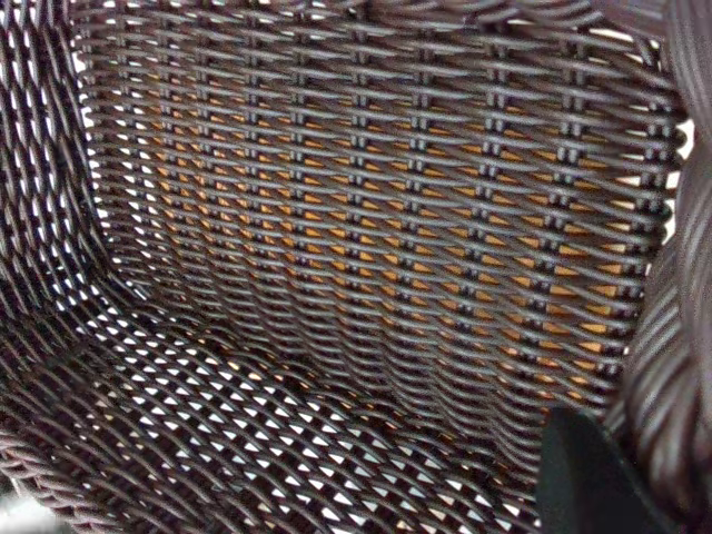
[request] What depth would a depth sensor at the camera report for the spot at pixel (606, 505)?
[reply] 3.6in
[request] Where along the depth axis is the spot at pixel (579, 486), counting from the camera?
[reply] 3.8in
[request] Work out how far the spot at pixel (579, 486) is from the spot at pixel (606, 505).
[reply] 0.2in
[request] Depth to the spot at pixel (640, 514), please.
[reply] 3.5in
